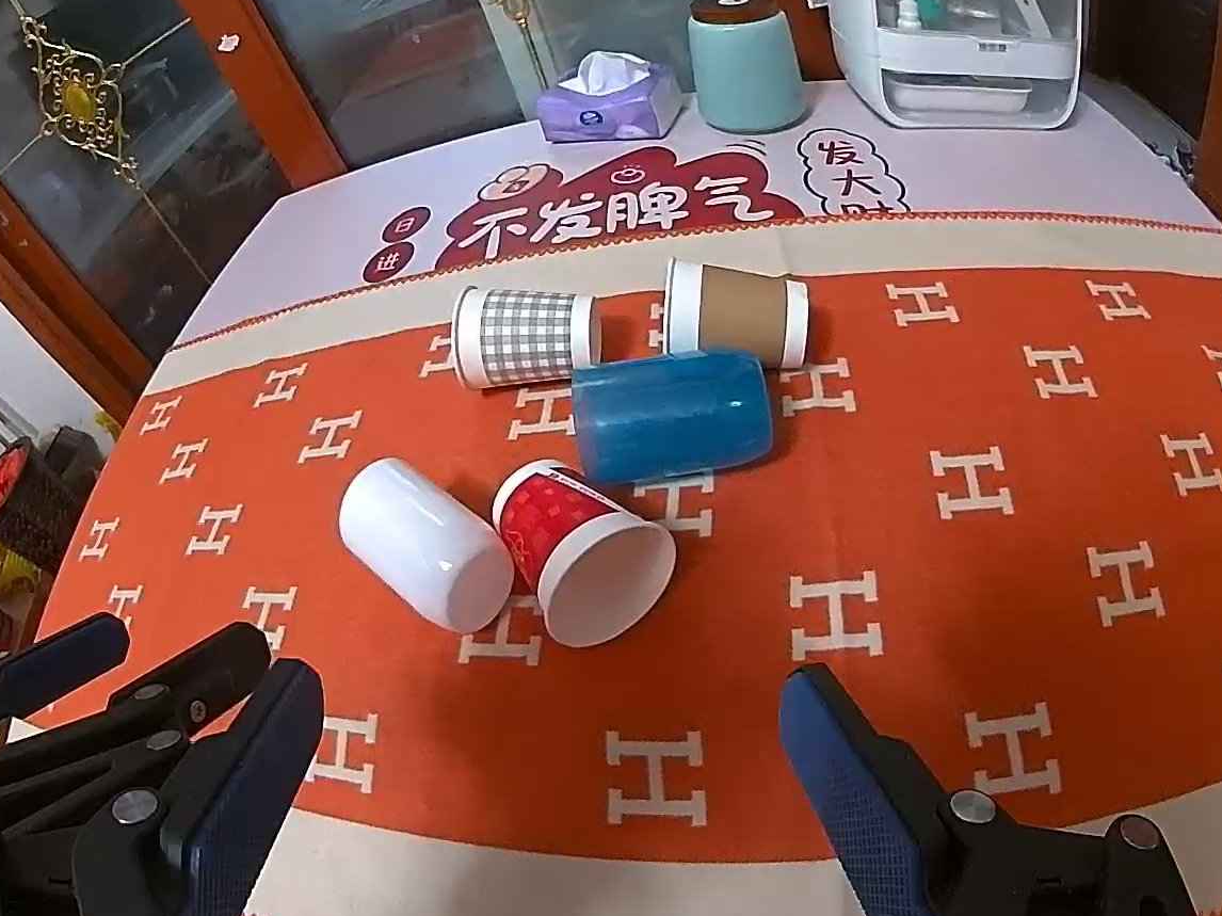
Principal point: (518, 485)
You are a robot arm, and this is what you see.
Q: Determine the 3D coordinates of the teal jar in the camera frame, defined as x right, y down, z forward, and express them in cm.
A: (20.0, -41.9, 52.8)
